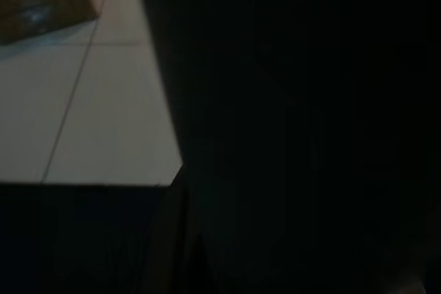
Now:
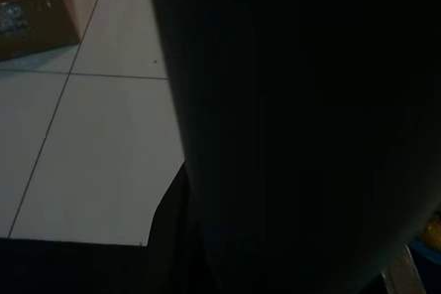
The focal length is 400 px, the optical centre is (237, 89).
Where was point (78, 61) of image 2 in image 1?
[97, 33]
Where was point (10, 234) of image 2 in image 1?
[44, 180]
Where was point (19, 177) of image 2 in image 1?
[49, 133]
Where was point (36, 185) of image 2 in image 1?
[64, 139]
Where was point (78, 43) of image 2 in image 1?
[96, 18]
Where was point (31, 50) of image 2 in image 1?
[54, 26]
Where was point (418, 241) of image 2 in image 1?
hidden
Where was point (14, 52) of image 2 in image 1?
[39, 28]
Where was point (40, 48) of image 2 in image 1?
[62, 23]
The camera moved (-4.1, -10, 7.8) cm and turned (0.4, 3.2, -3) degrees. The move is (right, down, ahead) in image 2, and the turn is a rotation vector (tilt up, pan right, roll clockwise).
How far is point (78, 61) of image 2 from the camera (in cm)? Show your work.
Same point in image 1: (97, 33)
Lens distortion: small
Without the rotation = (97, 33) rotated by (-0.4, -3.2, 3) degrees = (75, 27)
Disparity in y = 27 − 61 = -34 px
Pixels from centre = 27 − 89 = -62 px
Depth = (focal length × move down − pixels from centre × move ahead) / disparity = (400 × (-10) − (-62) × 7.8) / (-34) = (-4000 − (-483.6)) / (-34) = -3516.4 / (-34) = 103.4 cm
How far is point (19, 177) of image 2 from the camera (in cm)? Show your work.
Same point in image 1: (49, 133)
Lens distortion: small
Without the rotation = (49, 133) rotated by (-0.4, -3.2, 3) degrees = (19, 126)
Disparity in y = 126 − 177 = -51 px
Pixels from centre = 126 − 89 = 37 px
Depth = (focal length × move down − pixels from centre × move ahead) / disparity = (400 × (-10) − 37 × 7.8) / (-51) = (-4000 − 288.6) / (-51) = -4288.6 / (-51) = 84.1 cm
